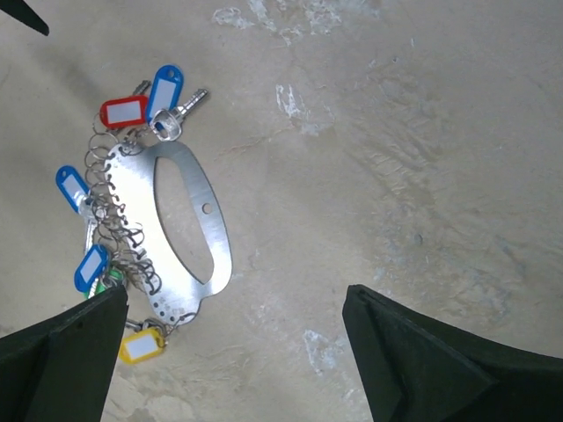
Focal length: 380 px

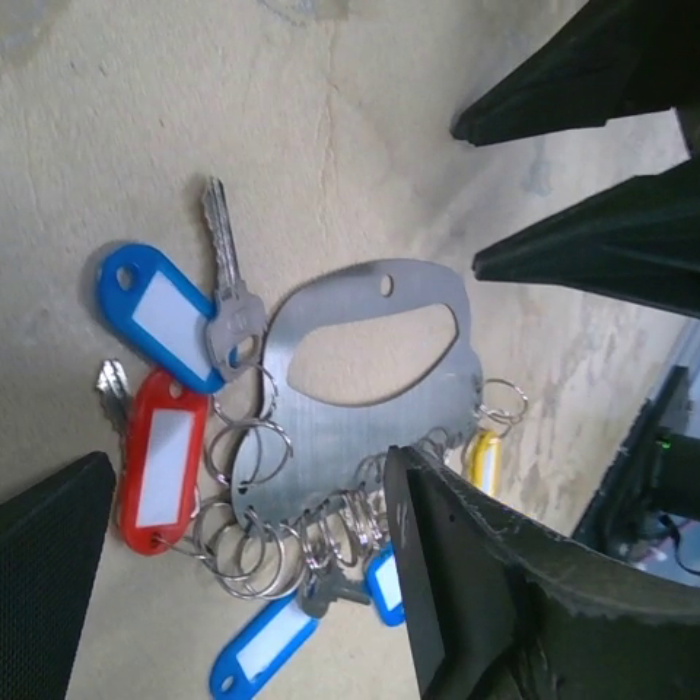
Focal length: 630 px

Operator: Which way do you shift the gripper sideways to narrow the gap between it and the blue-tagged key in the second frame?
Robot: left
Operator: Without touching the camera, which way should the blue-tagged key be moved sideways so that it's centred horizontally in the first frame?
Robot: right
